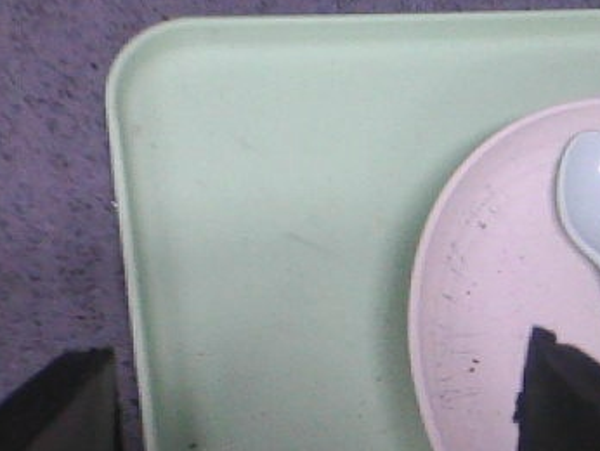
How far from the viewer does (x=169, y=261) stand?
0.283m

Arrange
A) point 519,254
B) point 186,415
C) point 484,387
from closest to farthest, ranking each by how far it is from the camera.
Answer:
point 186,415 < point 484,387 < point 519,254

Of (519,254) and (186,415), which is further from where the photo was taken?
(519,254)

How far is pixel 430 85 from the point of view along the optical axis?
1.090ft

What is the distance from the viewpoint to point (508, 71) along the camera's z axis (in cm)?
34.1

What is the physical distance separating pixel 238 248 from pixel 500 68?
0.442ft

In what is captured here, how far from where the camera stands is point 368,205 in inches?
12.06

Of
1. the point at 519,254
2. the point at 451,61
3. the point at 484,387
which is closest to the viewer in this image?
the point at 484,387

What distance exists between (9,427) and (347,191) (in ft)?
0.735

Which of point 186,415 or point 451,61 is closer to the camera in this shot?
point 186,415

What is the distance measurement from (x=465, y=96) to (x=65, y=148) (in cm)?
15.3

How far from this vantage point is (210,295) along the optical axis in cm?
28.1

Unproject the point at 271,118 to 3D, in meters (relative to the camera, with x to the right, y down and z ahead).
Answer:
(-0.011, -0.039, 0.312)

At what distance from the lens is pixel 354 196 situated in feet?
1.005

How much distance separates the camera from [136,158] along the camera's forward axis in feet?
0.965

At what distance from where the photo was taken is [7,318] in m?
0.267

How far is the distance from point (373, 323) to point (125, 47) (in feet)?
0.421

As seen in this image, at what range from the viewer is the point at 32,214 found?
0.922 feet

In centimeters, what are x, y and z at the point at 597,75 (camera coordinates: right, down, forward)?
(12.2, -6.2, 34.7)

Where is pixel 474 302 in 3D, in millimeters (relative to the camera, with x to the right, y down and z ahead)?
(61, 27, 296)

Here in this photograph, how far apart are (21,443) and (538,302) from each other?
243 millimetres

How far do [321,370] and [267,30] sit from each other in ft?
0.416
